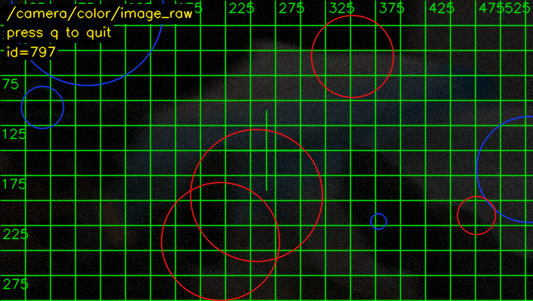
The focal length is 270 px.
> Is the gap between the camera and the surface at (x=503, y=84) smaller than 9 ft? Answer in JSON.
{"result": true}
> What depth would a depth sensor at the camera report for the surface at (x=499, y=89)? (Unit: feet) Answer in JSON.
{"result_ft": 4.8}
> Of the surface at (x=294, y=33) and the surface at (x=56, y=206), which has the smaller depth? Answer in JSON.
{"result": "surface at (x=56, y=206)"}
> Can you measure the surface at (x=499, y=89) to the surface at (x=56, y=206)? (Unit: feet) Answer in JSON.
{"result_ft": 6.3}
